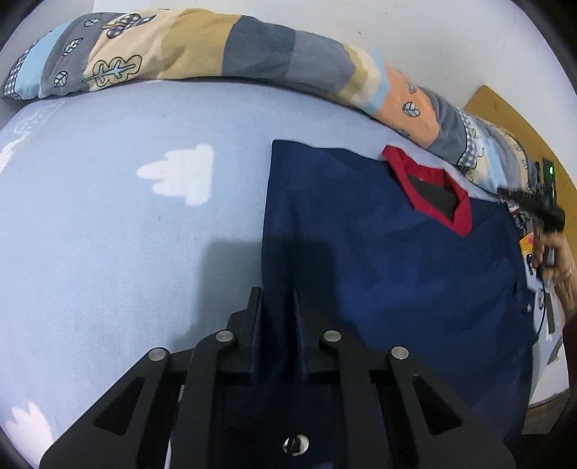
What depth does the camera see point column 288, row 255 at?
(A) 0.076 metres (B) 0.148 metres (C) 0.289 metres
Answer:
(B) 0.148 metres
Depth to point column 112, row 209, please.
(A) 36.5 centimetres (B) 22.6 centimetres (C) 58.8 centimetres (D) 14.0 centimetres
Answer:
(D) 14.0 centimetres
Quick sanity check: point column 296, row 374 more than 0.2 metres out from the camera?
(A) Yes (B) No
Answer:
(B) No
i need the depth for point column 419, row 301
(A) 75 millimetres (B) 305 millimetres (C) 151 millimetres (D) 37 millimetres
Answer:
(C) 151 millimetres
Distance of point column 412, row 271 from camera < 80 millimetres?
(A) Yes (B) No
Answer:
(B) No
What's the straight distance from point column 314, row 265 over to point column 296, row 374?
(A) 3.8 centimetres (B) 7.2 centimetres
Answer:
(B) 7.2 centimetres
